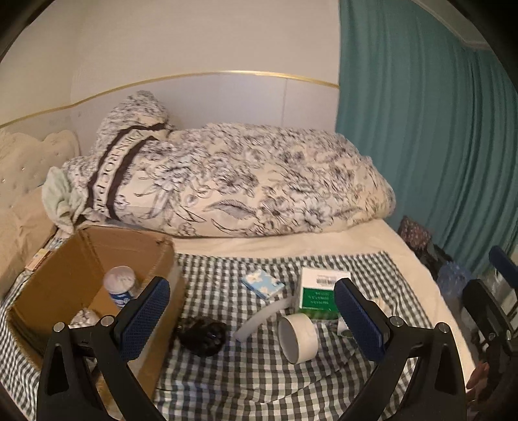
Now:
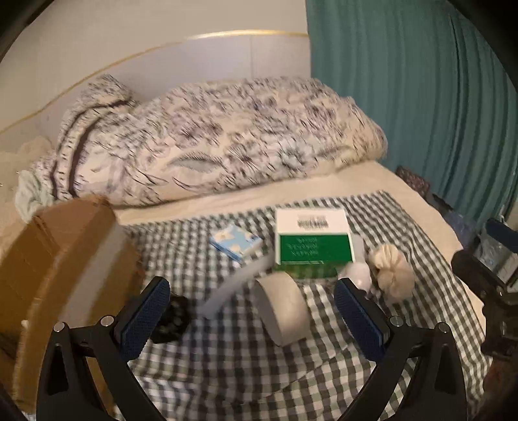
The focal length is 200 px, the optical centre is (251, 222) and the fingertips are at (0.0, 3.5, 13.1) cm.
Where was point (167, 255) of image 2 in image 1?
[205, 287]
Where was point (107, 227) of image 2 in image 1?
[170, 264]
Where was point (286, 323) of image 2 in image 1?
[303, 348]
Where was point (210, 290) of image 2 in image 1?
[242, 320]
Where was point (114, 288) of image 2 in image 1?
[171, 313]
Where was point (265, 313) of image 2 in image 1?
[283, 341]
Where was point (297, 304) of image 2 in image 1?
[311, 336]
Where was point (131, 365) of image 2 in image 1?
[172, 372]
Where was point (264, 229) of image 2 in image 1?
[285, 276]
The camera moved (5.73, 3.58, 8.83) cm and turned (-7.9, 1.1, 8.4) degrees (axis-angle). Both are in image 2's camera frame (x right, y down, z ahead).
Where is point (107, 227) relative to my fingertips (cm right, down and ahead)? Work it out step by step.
Match in image 1: (170, 264)
Lens distortion: too large to triangulate
Depth by eye ≈ 20.0 cm
Right of the camera ≈ -17.7 cm
Down from the camera ≈ 0.7 cm
From the fingertips = (right, down, depth) - fingertips = (-17.7, 0.7, 20.0) - (0.0, 3.5, 13.1) = (-17.7, -2.8, 6.9) cm
Between the fingers? no
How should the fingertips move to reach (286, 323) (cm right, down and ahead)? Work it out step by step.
Match in image 1: (303, 348)
Lens distortion: too large to triangulate
Depth by eye ≈ 16.1 cm
Right of the camera ≈ 3.2 cm
Down from the camera ≈ 9.0 cm
From the fingertips = (right, down, depth) - fingertips = (3.2, 9.0, 16.1) - (0.0, 3.5, 13.1) = (3.2, 5.5, 3.0) cm
Between the fingers? no
